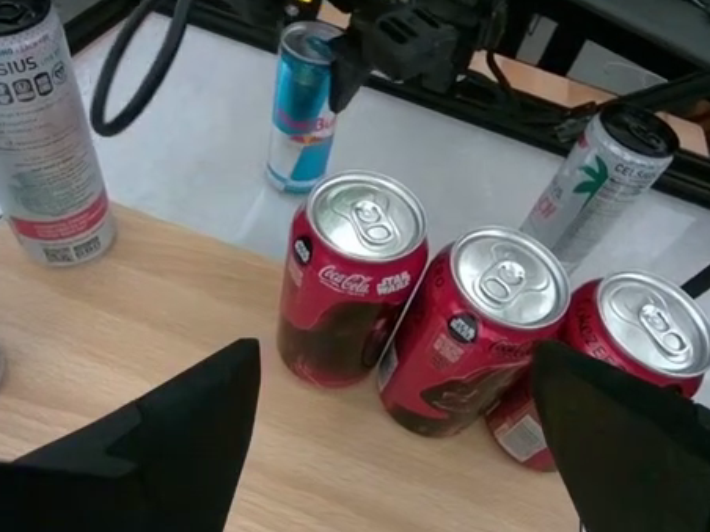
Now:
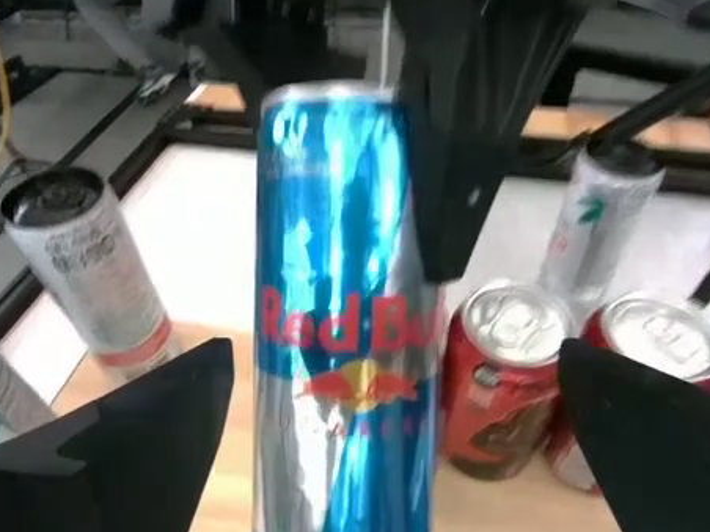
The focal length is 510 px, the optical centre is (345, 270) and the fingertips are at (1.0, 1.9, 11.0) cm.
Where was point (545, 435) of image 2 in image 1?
[496, 401]
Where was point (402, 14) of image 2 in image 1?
out of view
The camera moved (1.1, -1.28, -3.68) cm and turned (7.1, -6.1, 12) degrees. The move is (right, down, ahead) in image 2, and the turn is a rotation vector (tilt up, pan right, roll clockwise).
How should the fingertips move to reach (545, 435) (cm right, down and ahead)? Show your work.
Same point in image 1: (496, 401)
Lens distortion: small
Without the rotation = (496, 401) rotated by (-7.1, 6.1, -12) degrees = (597, 434)
Parallax in x = 597 - 545 = 52 px
Pixels from centre = 597 - 345 = 252 px
Depth = (focal length * move right - pixels from centre * move ahead) / parallax = (510 * 1.1 - 252 * (-3.68)) / 52 = (561 - (-927.36)) / 52 = 1488.36 / 52 = 28.6 cm
Right of the camera ~ 11.4 cm
Down from the camera ~ 9.4 cm
Offset = (right, down, depth) - fingertips = (11.4, 9.4, 28.6) - (1.0, 1.9, 11.0) = (10.4, 7.5, 17.6) cm
If I closed now, would that point be between the fingertips? no
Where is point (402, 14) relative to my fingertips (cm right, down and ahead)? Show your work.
Same point in image 1: out of view, so can't triangulate
Depth ~ 10.9 cm
Right of the camera = (x - centre x) * depth / focal length = (402 - 345) * 10.9 / 510 = 1.2 cm
Down from the camera = (y - centre y) * depth / focal length = (14 - 270) * 10.9 / 510 = -5.5 cm
Offset = (right, down, depth) - fingertips = (1.2, -5.5, 10.9) - (1.0, 1.9, 11.0) = (0.2, -7.4, -0.1) cm
If I closed now, would that point be between the fingertips? no
